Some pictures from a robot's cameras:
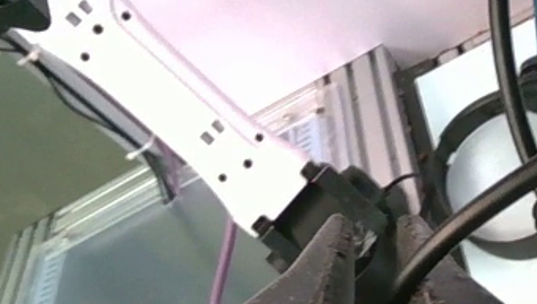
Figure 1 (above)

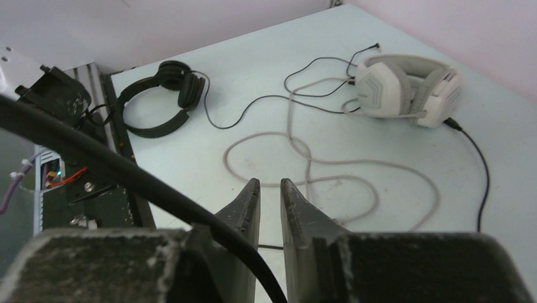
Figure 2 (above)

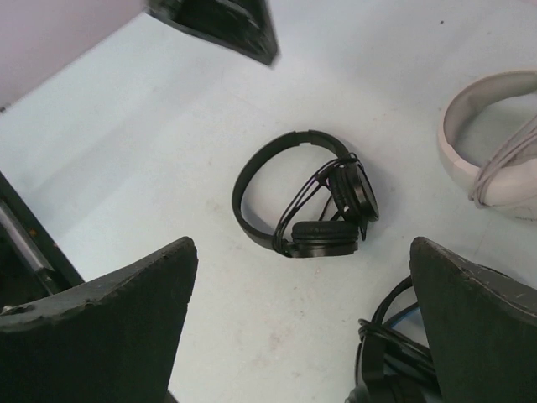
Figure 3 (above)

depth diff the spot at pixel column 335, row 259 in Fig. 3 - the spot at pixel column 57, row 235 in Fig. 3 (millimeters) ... -87
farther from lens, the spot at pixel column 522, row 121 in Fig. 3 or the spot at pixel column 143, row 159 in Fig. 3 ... spot at pixel column 143, row 159 in Fig. 3
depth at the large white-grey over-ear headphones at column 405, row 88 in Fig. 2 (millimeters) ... 422
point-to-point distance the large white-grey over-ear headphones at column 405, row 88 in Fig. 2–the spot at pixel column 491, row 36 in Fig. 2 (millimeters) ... 294
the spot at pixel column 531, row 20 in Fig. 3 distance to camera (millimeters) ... 484
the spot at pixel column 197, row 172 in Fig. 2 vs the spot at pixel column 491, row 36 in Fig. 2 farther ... spot at pixel column 491, row 36 in Fig. 2
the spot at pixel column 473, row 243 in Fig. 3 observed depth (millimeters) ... 368
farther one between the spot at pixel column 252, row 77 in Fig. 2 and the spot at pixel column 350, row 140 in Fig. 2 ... spot at pixel column 252, row 77 in Fig. 2
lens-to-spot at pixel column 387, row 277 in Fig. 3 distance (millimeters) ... 372
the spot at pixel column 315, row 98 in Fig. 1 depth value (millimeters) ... 772
